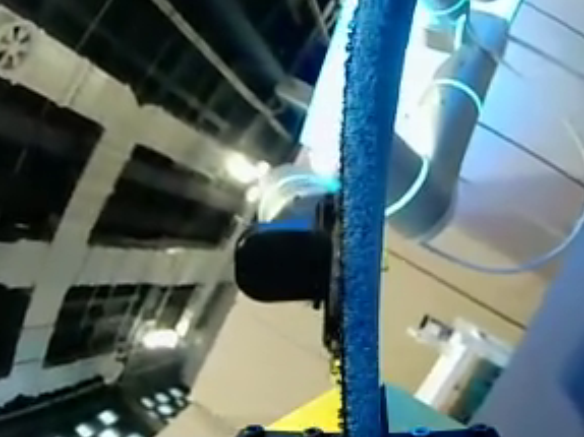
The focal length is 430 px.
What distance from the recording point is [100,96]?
4.31 metres

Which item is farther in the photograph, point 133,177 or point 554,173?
point 133,177

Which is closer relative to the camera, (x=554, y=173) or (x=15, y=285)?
(x=554, y=173)

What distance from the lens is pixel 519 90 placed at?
75.63 inches

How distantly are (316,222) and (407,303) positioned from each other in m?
1.87

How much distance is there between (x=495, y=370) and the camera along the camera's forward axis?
163.9 centimetres

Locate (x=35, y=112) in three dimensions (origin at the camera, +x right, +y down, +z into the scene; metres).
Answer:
(-2.679, -1.055, 3.770)

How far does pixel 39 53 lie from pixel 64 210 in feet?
6.08

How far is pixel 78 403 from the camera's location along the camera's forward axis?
5.99 meters

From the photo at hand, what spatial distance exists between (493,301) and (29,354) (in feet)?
18.51

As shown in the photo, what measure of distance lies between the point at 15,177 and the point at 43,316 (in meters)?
1.95

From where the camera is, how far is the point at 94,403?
20.172ft

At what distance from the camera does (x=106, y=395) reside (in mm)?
6398

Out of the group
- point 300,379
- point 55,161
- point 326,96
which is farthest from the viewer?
point 55,161

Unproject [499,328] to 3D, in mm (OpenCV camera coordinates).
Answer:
(1024, 559, 1928)

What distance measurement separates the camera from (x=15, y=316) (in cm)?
448.4

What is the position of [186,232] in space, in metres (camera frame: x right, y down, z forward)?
(-1.635, 0.214, 6.496)

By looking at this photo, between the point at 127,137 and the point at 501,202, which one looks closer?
the point at 501,202

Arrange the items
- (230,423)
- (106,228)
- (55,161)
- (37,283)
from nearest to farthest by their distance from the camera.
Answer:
(230,423)
(55,161)
(37,283)
(106,228)

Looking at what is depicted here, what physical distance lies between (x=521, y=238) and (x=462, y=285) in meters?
0.39

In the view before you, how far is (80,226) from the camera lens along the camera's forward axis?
485.4 centimetres

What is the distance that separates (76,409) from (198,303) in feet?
9.35

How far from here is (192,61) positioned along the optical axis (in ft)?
16.51
